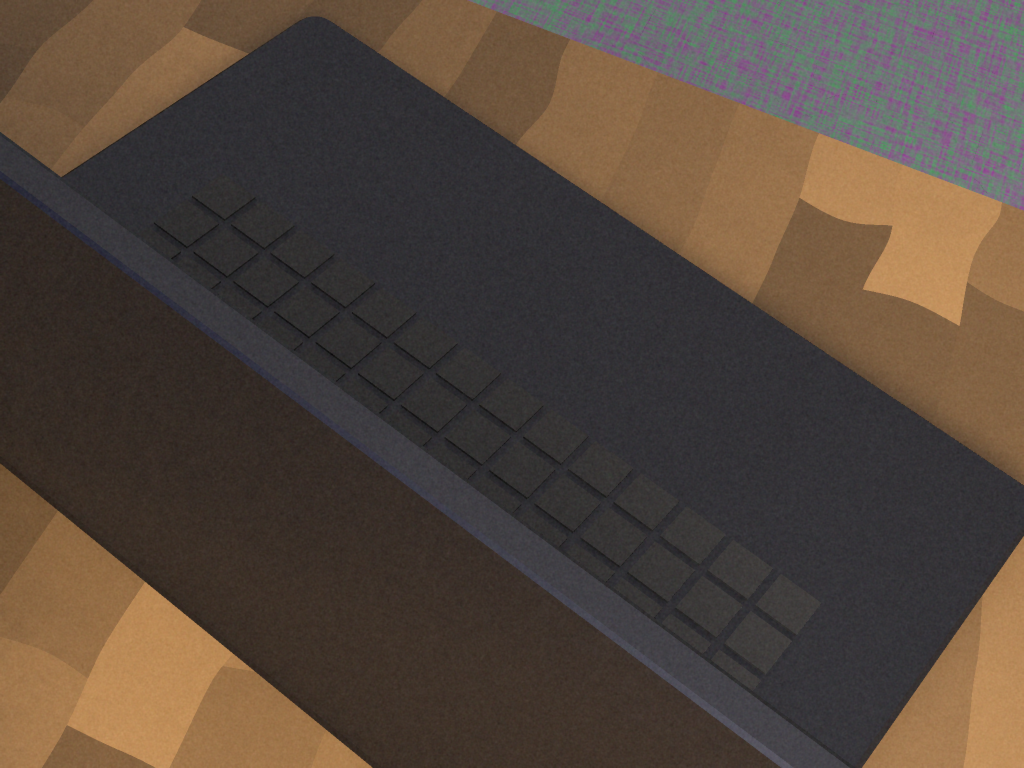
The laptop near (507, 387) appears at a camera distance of 0.588 m.
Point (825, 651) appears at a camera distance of 0.546 m.
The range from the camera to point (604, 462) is 0.575 m.
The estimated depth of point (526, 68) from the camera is 0.710 m.
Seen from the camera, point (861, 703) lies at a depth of 0.536 m.
